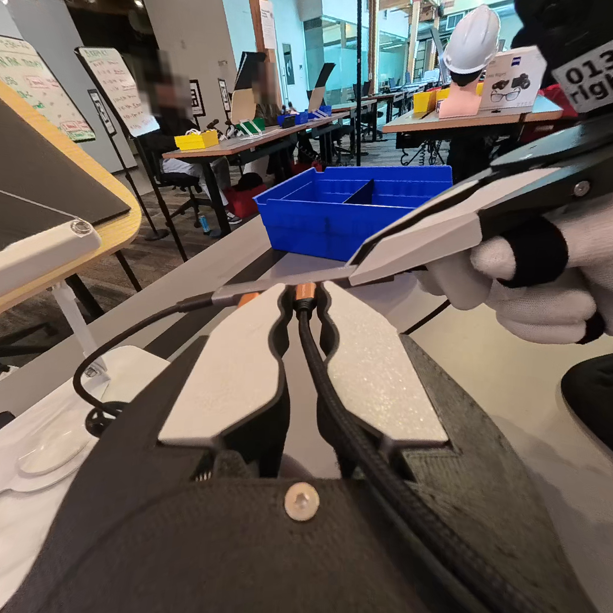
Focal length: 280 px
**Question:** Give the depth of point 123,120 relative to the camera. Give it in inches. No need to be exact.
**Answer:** Point 123,120 sits about 48 inches away.

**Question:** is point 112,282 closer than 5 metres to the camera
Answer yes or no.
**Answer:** Yes.

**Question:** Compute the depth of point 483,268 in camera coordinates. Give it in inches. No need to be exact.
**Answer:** That's 5 inches.

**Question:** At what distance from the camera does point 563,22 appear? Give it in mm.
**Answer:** Somewhere near 135 millimetres.

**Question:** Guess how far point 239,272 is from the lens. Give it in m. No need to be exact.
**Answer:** Approximately 0.49 metres.

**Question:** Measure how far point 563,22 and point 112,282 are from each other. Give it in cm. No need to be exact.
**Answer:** About 261 centimetres apart.

